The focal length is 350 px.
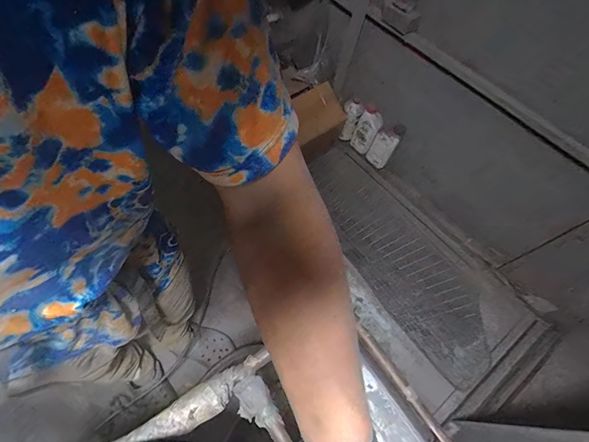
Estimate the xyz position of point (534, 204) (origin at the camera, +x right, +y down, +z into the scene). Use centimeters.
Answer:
(79.7, -5.7, 125.9)

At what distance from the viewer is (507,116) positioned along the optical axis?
1.087m

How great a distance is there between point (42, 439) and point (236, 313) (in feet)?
2.259

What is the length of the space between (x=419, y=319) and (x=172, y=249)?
1.112m

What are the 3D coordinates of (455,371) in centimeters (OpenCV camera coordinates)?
(55.1, 52.4, 128.3)

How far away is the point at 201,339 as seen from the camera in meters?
1.163

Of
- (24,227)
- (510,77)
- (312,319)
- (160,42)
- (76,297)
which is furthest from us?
(510,77)

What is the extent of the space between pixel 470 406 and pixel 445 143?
3.038 feet

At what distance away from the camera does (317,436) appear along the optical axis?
25.8 centimetres

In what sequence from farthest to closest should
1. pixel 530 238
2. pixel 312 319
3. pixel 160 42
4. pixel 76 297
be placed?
pixel 530 238 > pixel 76 297 > pixel 312 319 > pixel 160 42

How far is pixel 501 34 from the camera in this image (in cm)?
91.3

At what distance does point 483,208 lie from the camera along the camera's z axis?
4.649 feet

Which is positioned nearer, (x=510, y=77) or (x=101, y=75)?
(x=101, y=75)

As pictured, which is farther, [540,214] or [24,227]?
[540,214]

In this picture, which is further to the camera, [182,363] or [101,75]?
[182,363]

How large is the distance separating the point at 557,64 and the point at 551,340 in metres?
0.996

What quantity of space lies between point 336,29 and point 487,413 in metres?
1.473

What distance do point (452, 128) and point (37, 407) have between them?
1699mm

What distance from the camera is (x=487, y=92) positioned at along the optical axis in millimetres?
1090

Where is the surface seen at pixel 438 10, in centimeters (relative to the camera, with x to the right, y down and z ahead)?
(41.1, -61.0, 104.6)

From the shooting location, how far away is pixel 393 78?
1368 mm

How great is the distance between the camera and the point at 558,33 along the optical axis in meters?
0.746

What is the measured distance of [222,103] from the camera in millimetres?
179
